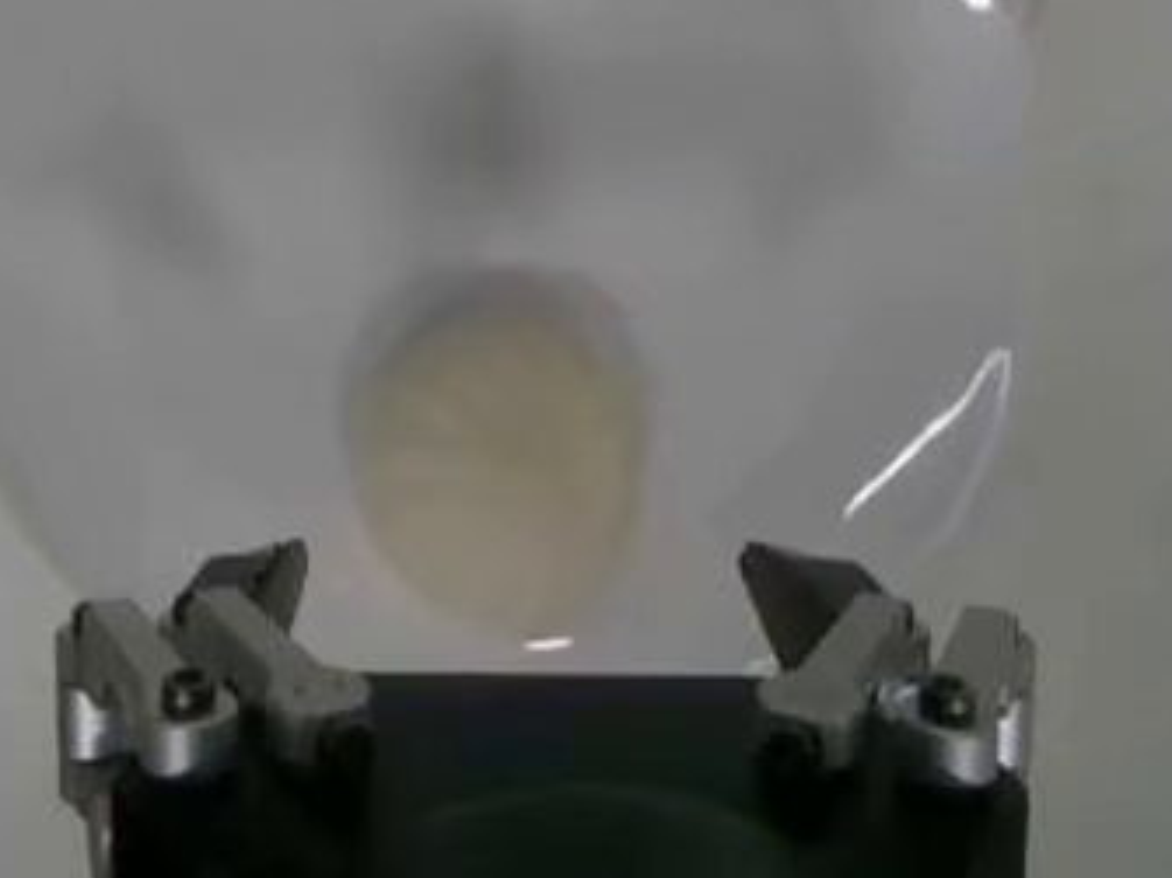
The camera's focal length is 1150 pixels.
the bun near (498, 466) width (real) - 0.088 m.
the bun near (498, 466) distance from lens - 0.326 m.
